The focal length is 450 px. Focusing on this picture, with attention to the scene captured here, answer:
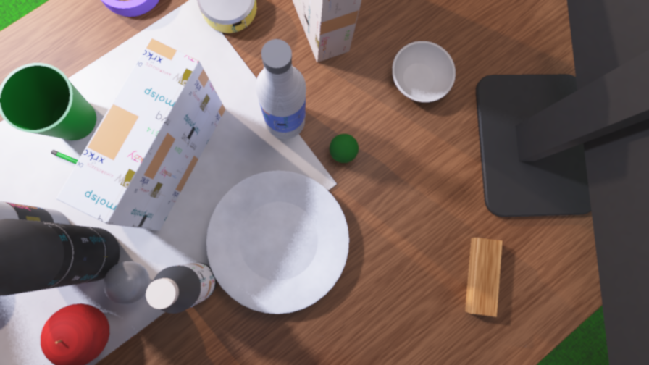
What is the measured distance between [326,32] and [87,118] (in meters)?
0.350

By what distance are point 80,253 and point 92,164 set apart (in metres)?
0.116

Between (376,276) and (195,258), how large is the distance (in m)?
0.259

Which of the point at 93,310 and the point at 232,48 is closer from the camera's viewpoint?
the point at 93,310

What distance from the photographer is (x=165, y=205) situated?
0.608 metres

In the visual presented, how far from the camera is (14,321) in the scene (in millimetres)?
609

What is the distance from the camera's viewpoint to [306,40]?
2.270 feet

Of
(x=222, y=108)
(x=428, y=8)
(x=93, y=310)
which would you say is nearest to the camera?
(x=93, y=310)

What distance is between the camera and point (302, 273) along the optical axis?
0.633 m

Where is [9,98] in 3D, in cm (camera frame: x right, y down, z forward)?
(-40.2, -10.8, 57.0)

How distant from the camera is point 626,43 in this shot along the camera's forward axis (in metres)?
0.482

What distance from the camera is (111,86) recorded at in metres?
0.663

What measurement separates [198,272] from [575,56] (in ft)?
1.798

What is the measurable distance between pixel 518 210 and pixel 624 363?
234mm

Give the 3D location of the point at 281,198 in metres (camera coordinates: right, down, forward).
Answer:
(-0.062, 0.024, 0.646)

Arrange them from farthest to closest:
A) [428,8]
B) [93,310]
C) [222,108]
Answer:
[428,8] → [222,108] → [93,310]

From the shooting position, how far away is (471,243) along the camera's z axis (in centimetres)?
65.4

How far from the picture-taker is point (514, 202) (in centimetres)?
66.1

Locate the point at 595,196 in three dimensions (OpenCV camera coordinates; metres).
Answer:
(0.327, 0.017, 0.539)

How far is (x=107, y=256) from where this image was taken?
0.588 m

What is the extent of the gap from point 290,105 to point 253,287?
0.262 metres

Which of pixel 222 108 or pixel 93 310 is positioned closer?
pixel 93 310
